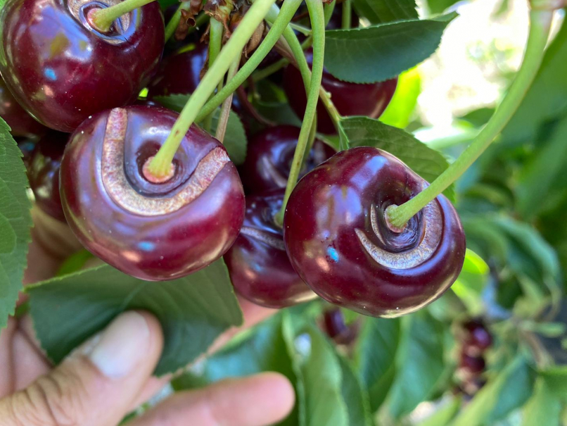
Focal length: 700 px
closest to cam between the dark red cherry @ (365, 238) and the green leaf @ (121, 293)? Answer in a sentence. The dark red cherry is nearer the lens.
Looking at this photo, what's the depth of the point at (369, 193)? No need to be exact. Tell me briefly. Roughly 87 millimetres.
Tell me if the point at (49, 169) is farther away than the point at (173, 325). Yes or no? No
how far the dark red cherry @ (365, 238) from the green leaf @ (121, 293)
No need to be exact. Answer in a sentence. That's roughly 64 millimetres.
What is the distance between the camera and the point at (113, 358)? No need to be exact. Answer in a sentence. Its depth is about 136 millimetres.
